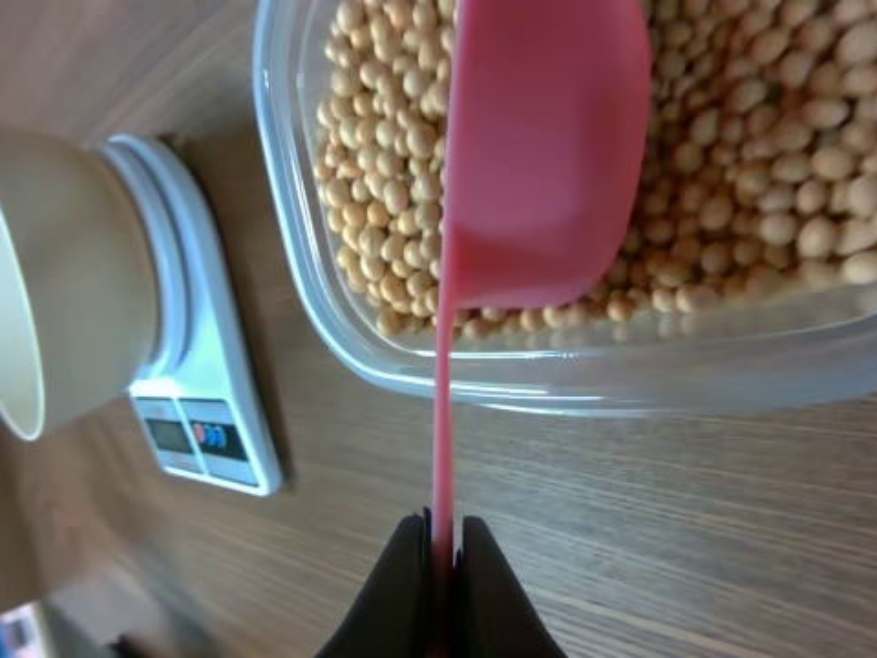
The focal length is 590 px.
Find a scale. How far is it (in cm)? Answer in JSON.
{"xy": [192, 390], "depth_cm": 35.2}
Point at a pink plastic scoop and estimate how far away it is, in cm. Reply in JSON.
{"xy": [550, 75], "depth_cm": 10.1}
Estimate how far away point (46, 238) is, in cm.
25.4
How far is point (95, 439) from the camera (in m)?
0.587
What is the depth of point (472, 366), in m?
0.140
